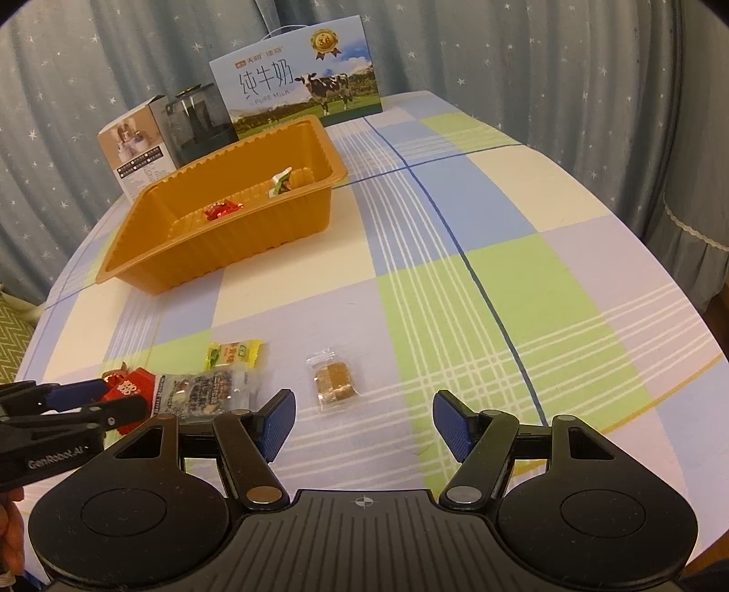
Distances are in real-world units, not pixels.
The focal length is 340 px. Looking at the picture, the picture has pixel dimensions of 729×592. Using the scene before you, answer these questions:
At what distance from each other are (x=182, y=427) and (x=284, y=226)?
0.251 meters

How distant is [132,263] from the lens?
0.263 m

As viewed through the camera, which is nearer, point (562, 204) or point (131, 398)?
point (131, 398)

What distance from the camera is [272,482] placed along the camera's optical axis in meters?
0.061

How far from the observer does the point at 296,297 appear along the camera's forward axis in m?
0.275

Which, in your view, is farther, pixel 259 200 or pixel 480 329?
pixel 259 200

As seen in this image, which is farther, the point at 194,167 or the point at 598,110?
the point at 598,110

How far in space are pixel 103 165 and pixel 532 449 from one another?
1077mm

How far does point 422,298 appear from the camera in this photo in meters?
0.245

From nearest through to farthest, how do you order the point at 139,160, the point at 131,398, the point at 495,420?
1. the point at 495,420
2. the point at 131,398
3. the point at 139,160

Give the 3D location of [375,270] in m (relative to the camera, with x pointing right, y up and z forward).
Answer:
(0.009, 0.036, 0.275)

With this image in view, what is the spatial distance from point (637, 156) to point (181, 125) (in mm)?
1332

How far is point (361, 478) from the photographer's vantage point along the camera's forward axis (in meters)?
0.170

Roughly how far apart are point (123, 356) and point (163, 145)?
0.459 metres

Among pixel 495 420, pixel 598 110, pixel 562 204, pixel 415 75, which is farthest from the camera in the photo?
pixel 598 110

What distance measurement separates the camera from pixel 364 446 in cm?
18.3

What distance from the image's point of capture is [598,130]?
0.760 meters

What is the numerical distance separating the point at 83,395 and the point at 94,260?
40.2cm

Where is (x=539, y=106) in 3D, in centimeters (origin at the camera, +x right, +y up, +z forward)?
(53.6, 63.8, 79.7)

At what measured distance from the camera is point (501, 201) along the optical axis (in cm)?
30.3

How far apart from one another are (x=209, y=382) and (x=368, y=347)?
0.111 meters

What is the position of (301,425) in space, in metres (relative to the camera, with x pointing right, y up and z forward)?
(-0.038, -0.067, 0.199)

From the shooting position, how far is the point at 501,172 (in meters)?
0.338
